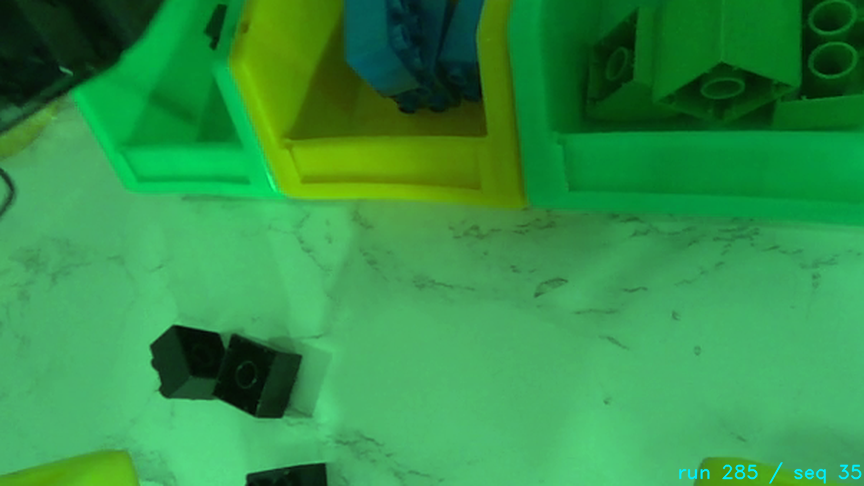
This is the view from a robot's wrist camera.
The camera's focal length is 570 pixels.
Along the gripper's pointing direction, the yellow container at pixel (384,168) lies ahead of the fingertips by 16 cm.
